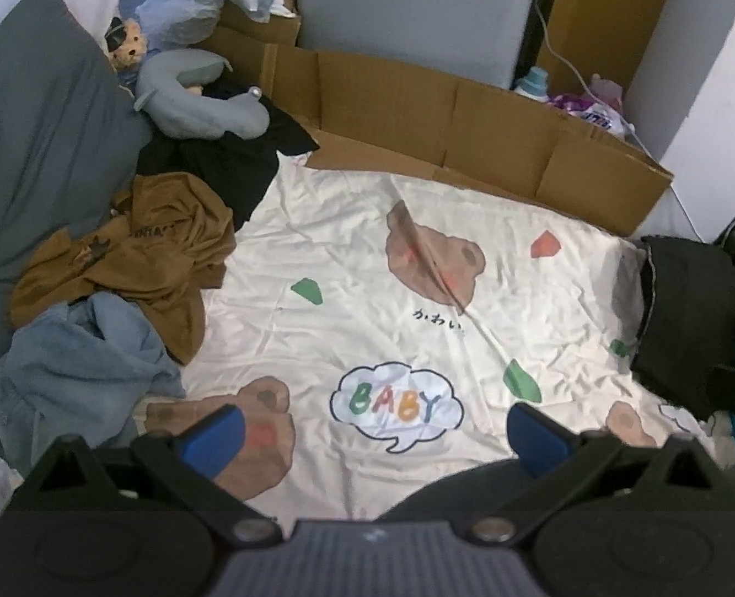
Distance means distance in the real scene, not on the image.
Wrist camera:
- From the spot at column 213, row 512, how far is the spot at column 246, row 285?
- The distance is about 61.2 centimeters.
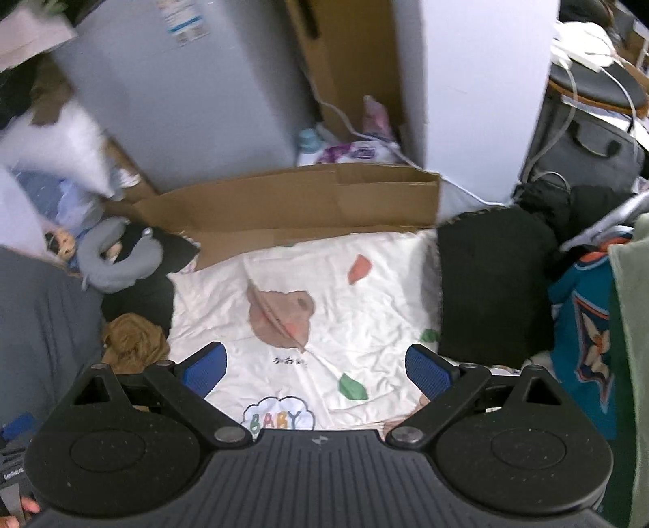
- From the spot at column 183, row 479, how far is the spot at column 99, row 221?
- The distance is about 108.1 centimeters.
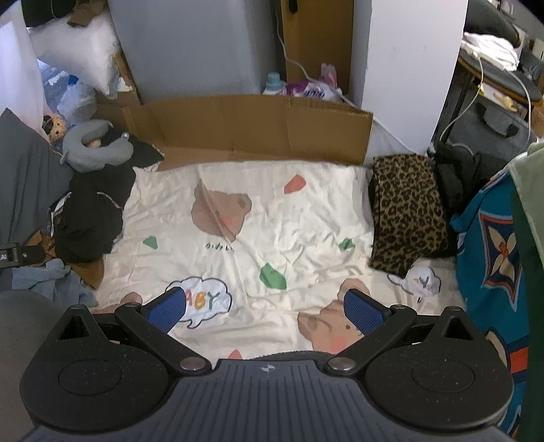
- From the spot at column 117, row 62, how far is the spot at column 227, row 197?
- The distance is about 65.8 centimeters.
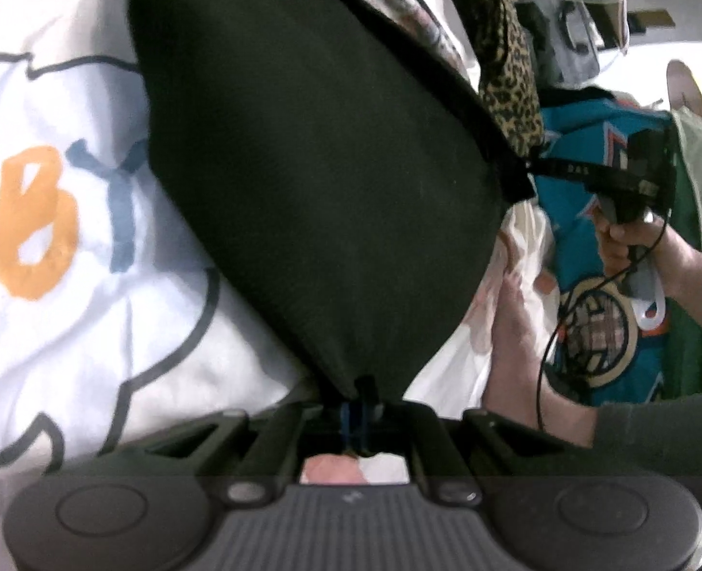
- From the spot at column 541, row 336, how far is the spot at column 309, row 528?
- The distance is about 46.1 centimeters.
